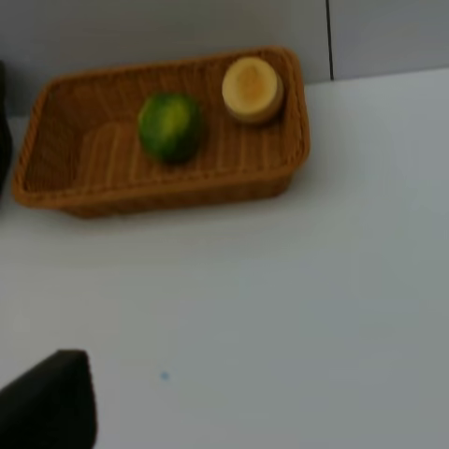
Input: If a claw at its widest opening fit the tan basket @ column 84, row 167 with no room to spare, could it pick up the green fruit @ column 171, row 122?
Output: Yes
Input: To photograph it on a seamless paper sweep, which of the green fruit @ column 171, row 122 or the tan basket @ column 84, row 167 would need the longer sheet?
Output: The tan basket
